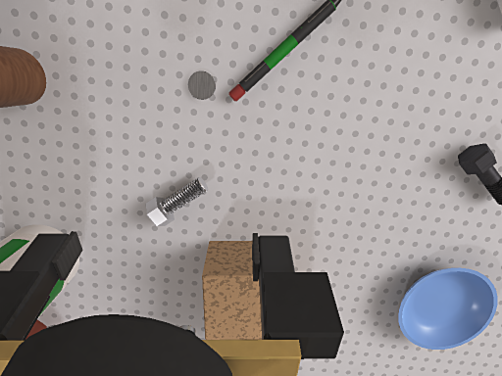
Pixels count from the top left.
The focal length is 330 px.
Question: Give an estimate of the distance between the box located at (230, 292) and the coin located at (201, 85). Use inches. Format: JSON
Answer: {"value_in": 5.4}

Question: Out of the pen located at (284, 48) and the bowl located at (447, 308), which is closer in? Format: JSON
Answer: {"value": "pen"}

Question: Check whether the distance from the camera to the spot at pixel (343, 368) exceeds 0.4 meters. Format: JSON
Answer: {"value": false}

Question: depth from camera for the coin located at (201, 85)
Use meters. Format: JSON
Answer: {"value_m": 0.214}

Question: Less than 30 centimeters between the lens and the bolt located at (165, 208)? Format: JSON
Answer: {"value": true}

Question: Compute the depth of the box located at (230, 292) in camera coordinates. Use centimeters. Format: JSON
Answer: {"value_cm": 21.1}

